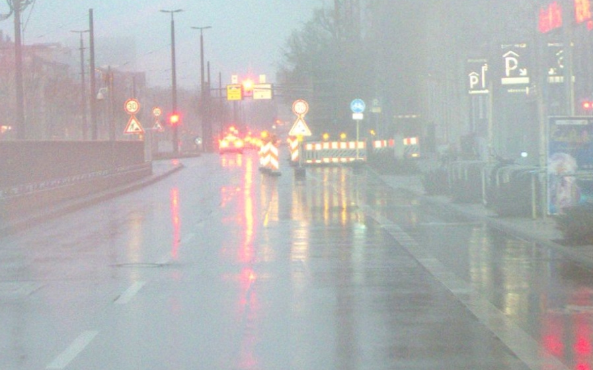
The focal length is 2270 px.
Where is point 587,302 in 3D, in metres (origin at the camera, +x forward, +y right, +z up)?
(19.71, 2.53, -1.01)

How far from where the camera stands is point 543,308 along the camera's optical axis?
65.1ft

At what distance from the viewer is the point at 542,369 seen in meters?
19.7

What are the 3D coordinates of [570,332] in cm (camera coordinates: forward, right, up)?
(1972, 238, -128)

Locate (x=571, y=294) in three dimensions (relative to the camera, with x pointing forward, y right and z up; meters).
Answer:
(19.77, 2.40, -0.95)

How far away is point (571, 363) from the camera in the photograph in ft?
64.0

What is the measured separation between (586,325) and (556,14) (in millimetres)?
2693

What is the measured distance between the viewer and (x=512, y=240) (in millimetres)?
19845

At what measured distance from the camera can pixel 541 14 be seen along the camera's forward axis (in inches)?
775

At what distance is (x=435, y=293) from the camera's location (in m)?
19.8

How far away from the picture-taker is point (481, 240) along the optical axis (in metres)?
19.8

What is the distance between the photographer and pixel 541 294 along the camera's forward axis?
64.6 ft

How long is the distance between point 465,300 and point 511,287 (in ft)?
1.47

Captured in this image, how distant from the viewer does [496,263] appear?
19716 millimetres
